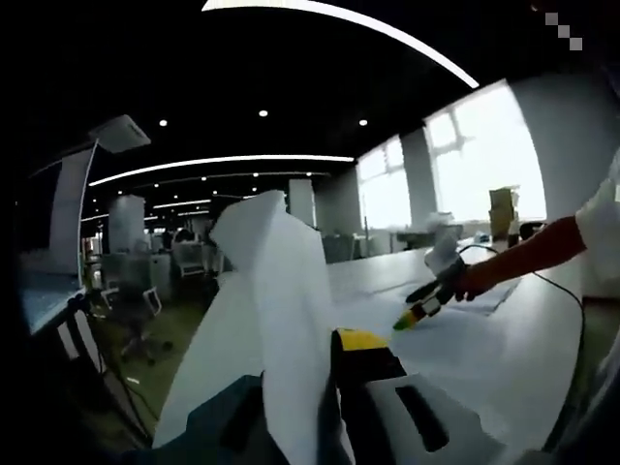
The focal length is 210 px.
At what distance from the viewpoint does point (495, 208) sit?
4.220ft

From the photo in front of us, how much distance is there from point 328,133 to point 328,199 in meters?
2.77

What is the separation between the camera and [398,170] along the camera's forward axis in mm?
3699

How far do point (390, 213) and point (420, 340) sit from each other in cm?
395.9

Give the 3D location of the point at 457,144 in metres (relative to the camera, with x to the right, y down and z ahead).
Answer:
(1.886, -1.298, 2.354)

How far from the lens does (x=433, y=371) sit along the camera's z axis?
20.6 centimetres

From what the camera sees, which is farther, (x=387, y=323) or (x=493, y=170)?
(x=493, y=170)

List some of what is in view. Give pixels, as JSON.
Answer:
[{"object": "cable", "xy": [582, 315]}]

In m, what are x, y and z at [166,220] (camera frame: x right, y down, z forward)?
(-4.854, -0.389, 4.654)

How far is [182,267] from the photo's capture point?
2.65 m

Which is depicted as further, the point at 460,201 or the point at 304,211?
the point at 304,211

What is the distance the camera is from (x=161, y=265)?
2399 mm

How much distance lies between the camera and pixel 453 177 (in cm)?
254.9

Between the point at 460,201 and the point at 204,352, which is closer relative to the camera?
the point at 204,352

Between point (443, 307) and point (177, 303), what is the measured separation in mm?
3705

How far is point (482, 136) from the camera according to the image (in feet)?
6.28

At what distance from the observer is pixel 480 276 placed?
0.30m

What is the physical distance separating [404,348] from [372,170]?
4612 mm
